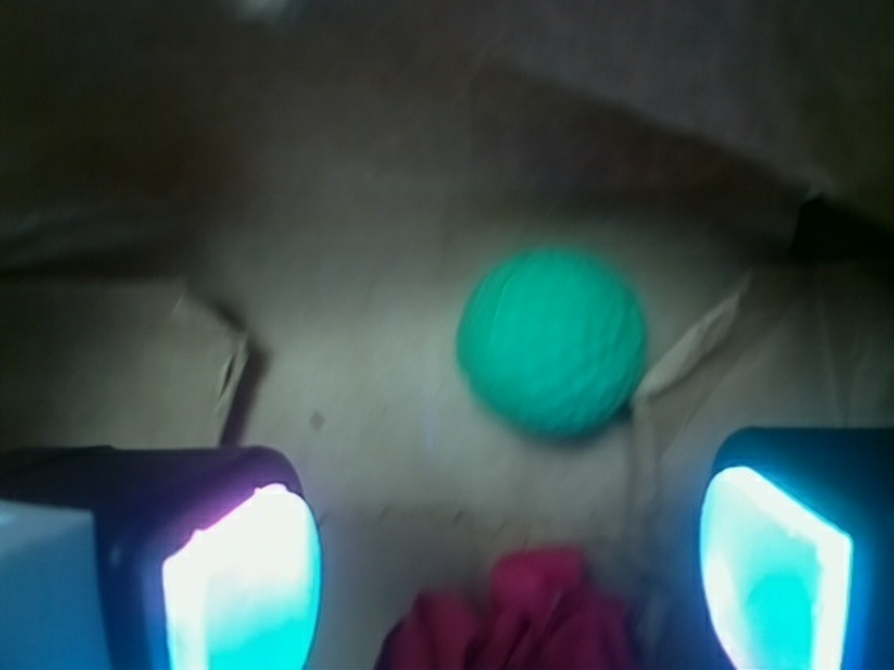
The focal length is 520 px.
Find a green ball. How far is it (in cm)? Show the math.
Position in the image: (551, 342)
Endpoints: (480, 284), (627, 398)
Size in the image = √((627 − 480)² + (398 − 284)²) = 186 px
Actual size ≈ 3.8 cm
Depth = focal length × actual size / size in the image = 520 × 3.8 / 186 = 10.6 cm
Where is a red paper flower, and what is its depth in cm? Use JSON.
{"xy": [512, 614], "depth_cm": 9.8}
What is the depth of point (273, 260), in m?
0.141
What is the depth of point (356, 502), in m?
0.127
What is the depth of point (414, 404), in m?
0.132
